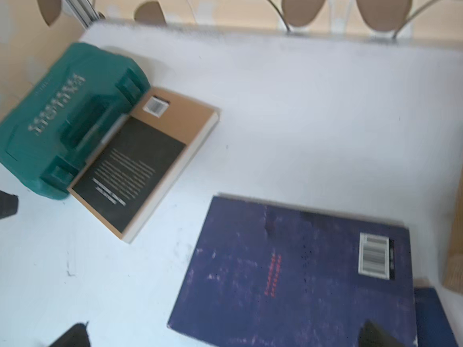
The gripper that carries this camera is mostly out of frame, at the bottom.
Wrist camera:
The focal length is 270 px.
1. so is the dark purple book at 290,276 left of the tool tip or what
no
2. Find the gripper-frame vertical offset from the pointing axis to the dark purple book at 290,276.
down by 10 centimeters
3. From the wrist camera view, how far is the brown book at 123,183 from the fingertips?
33 centimeters
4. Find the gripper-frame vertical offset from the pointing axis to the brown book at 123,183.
down by 8 centimeters
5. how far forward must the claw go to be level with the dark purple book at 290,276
14 centimeters
